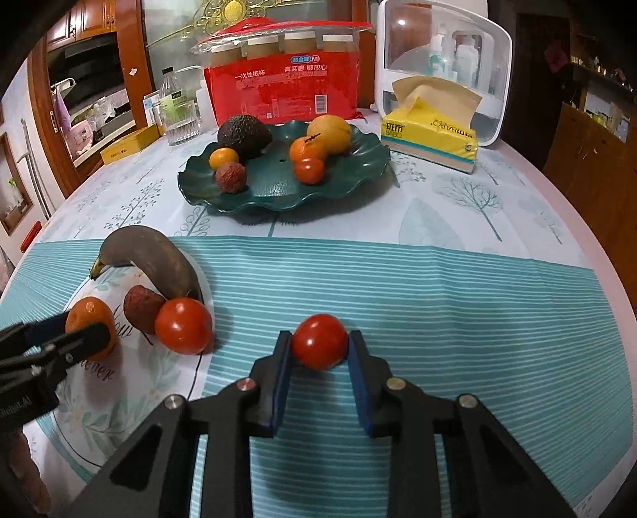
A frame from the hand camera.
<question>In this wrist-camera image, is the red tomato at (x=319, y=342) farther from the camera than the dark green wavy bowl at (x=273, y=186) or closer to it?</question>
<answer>closer</answer>
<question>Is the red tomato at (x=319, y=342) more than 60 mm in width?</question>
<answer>no</answer>
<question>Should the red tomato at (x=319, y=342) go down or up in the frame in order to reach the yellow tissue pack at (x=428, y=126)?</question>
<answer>up</answer>
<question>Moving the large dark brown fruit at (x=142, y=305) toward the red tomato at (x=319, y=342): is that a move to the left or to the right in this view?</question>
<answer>right</answer>
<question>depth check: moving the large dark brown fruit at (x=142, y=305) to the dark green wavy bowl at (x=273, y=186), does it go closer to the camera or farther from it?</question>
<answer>farther</answer>
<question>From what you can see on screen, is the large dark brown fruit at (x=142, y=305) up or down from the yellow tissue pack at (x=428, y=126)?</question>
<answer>down</answer>
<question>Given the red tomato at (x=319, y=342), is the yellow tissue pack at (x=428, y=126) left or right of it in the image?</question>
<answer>right</answer>
